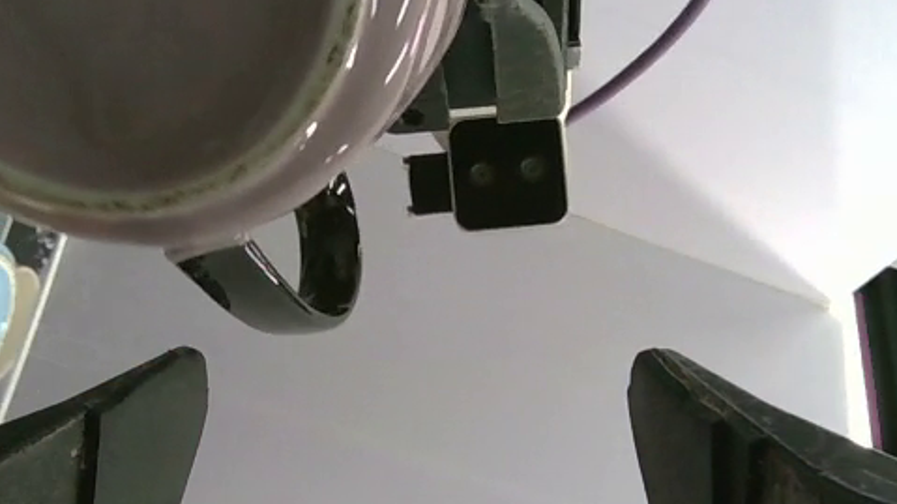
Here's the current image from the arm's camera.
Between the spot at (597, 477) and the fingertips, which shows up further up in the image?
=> the fingertips
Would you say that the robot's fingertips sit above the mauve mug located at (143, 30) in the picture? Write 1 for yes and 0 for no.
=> 0
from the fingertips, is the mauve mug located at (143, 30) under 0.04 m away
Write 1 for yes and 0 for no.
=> 0
